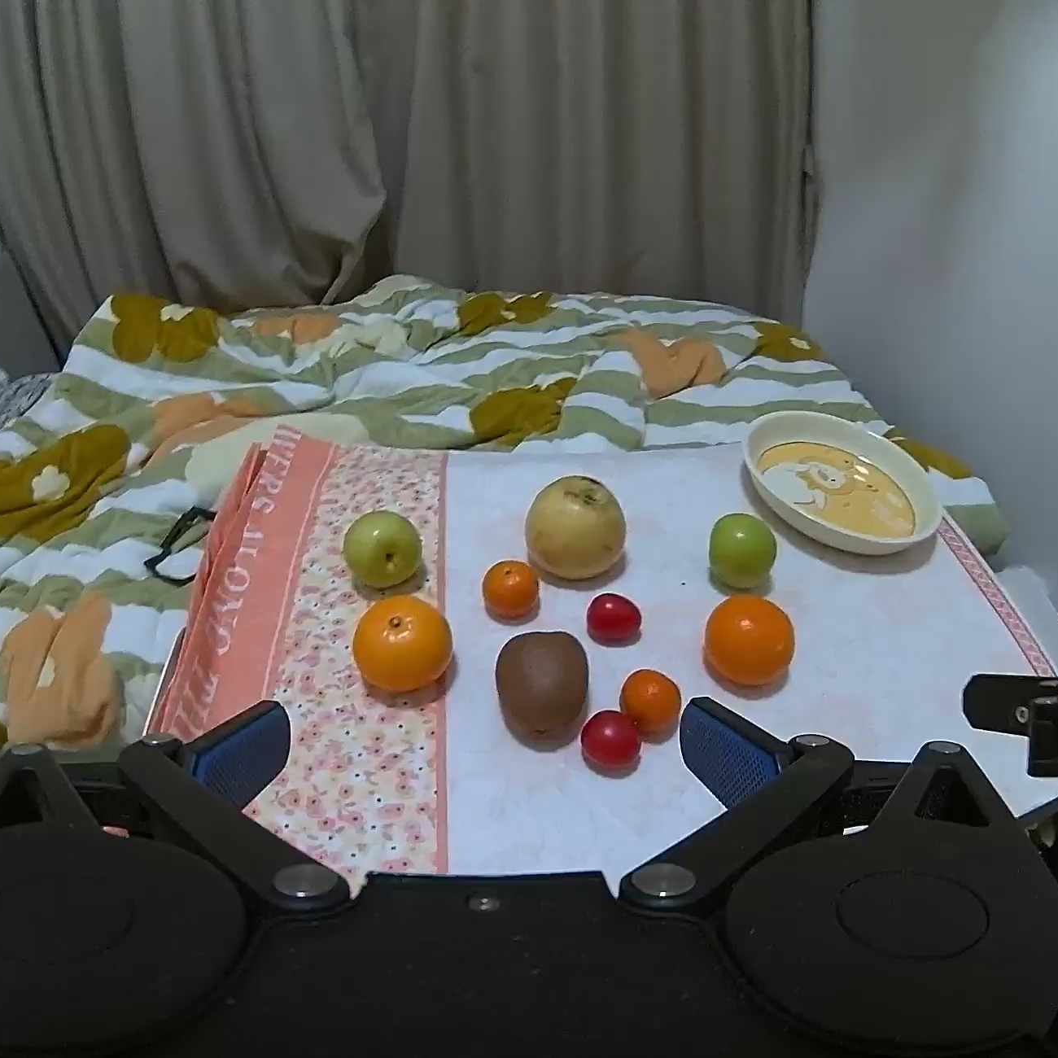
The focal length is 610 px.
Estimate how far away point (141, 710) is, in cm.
61.5
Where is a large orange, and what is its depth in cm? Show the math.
Location: (400, 637)
Endpoints: (354, 659), (449, 628)
Size in pixels = √((449 - 354)² + (659 - 628)²) = 100 px
Physical size ≈ 5.8 cm
Depth = focal length · physical size / size in pixels = 610 · 5.8 / 100 = 35.4 cm
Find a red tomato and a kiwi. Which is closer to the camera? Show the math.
Red tomato: at (613, 618), depth ≈ 37.1 cm
Kiwi: at (540, 670), depth ≈ 32.6 cm
Comparison: 32.6 < 37.1
Closer: kiwi
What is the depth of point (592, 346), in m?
1.111
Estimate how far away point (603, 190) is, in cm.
127.9
